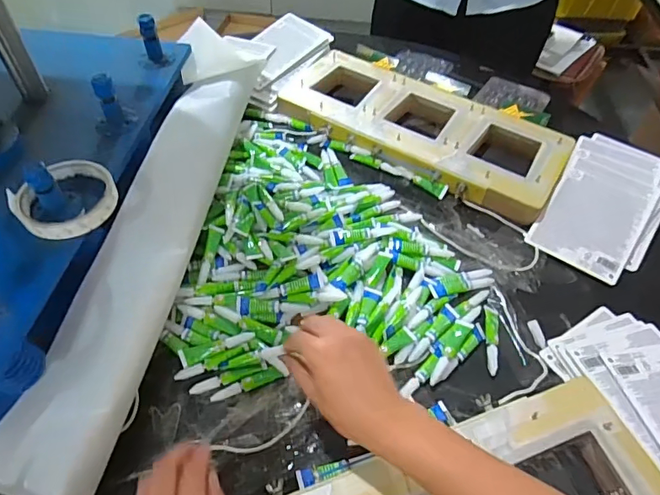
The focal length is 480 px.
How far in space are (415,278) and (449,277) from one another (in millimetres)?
42

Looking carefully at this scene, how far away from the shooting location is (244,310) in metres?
0.531

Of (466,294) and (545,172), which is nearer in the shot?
(466,294)

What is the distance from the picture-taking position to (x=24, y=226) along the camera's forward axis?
42.7 cm

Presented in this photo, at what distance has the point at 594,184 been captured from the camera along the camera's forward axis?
2.177ft

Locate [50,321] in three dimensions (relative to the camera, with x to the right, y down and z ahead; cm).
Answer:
(-26.3, 6.9, 43.5)

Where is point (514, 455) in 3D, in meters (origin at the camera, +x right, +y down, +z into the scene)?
(0.167, 0.189, 0.439)

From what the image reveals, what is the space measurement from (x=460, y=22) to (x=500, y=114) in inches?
9.87

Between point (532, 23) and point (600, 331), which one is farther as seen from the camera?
point (532, 23)

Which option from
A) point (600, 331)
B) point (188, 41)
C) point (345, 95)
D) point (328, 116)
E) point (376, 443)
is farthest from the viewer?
point (345, 95)

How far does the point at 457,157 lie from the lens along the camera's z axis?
2.212 feet

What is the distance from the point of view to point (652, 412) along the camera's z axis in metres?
0.476

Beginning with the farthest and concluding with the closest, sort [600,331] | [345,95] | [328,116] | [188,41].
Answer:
[345,95]
[328,116]
[188,41]
[600,331]

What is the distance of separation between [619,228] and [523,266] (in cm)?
14.0

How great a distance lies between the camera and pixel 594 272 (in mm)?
603

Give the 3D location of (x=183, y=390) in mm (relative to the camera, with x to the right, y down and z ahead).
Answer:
(-155, 150, 493)

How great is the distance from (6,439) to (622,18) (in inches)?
103.44

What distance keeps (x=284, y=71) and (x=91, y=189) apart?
435mm

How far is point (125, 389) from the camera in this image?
1.414ft

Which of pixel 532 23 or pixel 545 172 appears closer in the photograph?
pixel 545 172

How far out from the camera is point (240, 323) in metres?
0.523

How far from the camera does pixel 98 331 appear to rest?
44.2 centimetres

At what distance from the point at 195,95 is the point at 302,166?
6.89 inches
